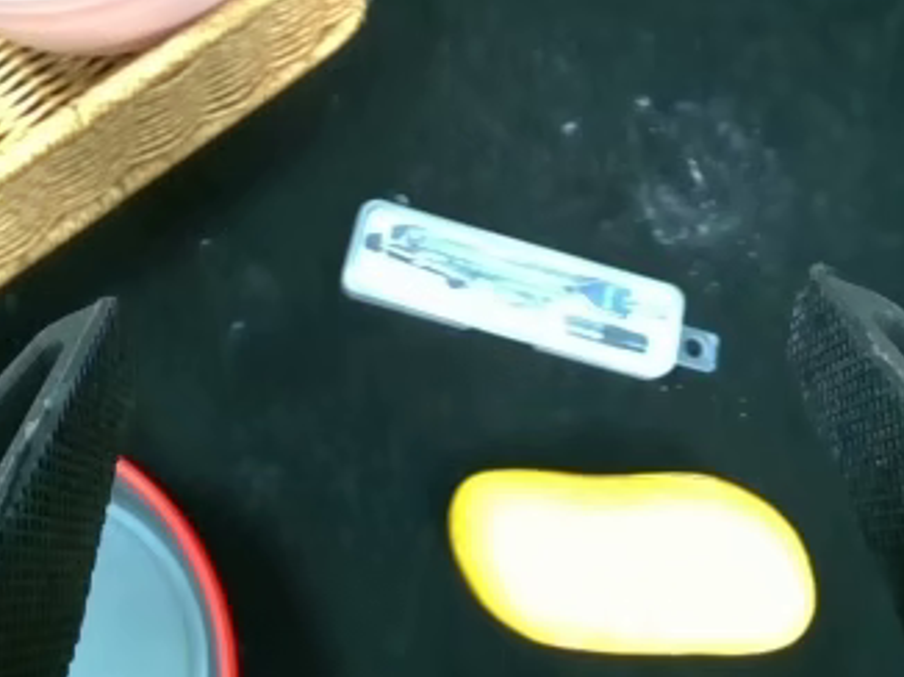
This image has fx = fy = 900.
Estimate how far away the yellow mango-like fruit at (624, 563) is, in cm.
28.9
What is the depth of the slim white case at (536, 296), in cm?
33.3
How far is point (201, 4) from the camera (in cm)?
27.3
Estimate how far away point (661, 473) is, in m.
0.328
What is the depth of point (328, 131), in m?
0.345
